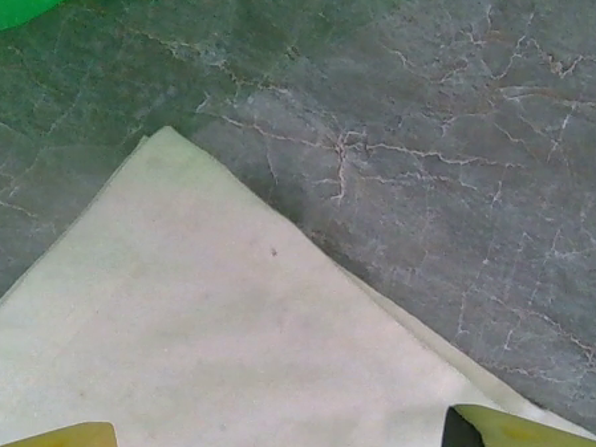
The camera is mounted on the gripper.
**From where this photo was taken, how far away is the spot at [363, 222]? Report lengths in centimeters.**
Approximately 15.9cm.

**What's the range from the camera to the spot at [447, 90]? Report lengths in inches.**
Approximately 6.3in.

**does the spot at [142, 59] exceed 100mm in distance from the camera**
Yes.

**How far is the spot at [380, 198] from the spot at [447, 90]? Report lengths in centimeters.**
Approximately 3.8cm.

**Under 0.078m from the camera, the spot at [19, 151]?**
No.

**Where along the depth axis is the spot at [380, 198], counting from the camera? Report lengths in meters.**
Approximately 0.159m.

